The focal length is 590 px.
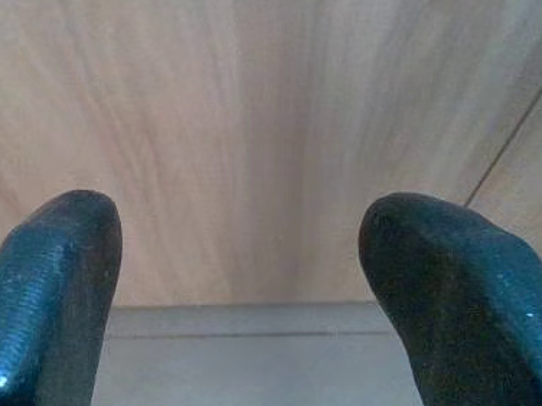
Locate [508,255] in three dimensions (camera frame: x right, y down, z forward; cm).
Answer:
(2.8, 0.6, 7.3)

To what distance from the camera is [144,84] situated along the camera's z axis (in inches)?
12.11

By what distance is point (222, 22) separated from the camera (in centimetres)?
27.2

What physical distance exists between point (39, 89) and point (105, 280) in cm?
25.0

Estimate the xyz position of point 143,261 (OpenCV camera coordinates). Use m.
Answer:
(-0.123, 0.056, 0.555)

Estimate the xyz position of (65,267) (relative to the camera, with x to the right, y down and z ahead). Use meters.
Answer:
(-0.024, 0.008, 0.067)

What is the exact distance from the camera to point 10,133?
13.32 inches

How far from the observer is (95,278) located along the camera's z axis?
0.078 meters

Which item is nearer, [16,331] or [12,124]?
[16,331]

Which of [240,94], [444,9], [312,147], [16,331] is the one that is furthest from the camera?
[312,147]

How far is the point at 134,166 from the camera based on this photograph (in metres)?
0.385

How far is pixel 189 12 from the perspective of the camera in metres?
0.264

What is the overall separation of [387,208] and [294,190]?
336 millimetres

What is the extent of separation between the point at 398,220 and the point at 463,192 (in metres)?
0.378

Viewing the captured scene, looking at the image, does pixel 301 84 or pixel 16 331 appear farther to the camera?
pixel 301 84

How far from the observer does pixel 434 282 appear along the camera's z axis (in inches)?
3.19

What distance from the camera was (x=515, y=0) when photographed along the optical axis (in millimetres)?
276

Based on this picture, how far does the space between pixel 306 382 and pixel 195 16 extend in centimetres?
53.3

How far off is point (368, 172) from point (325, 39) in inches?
5.69

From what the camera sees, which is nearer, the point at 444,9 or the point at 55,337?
the point at 55,337

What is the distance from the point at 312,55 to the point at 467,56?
0.265 ft

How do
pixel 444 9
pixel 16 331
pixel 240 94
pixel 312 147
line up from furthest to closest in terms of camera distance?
pixel 312 147, pixel 240 94, pixel 444 9, pixel 16 331

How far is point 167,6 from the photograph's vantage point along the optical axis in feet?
0.850
